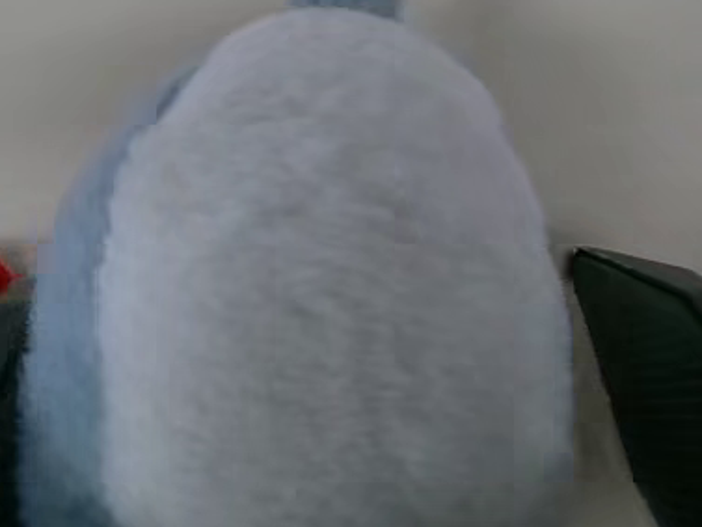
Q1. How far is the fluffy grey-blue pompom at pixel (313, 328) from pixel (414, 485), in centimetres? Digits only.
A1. 1.7

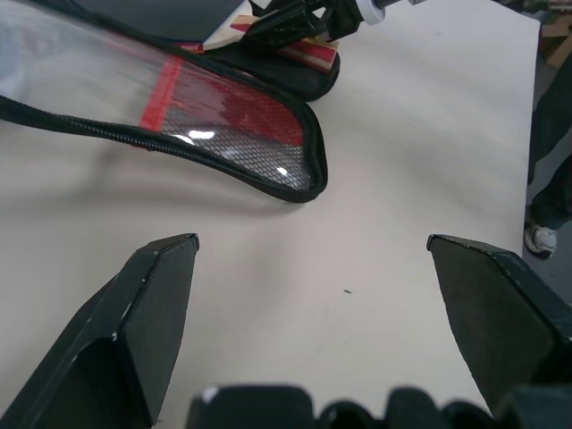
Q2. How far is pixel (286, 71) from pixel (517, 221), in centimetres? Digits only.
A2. 21.9

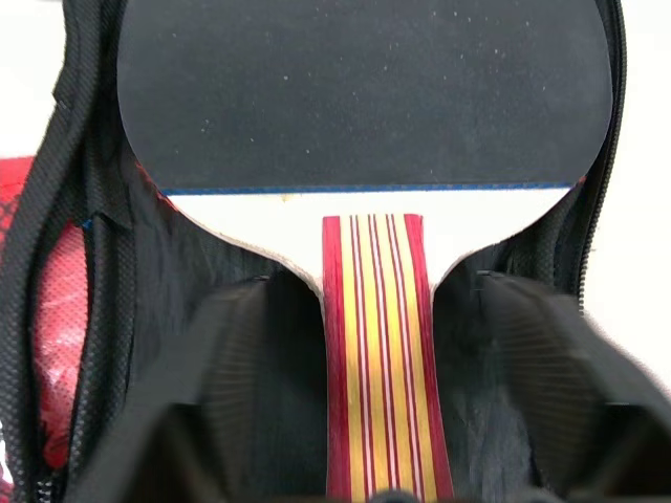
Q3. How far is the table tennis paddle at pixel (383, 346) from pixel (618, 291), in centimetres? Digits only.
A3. 9.5

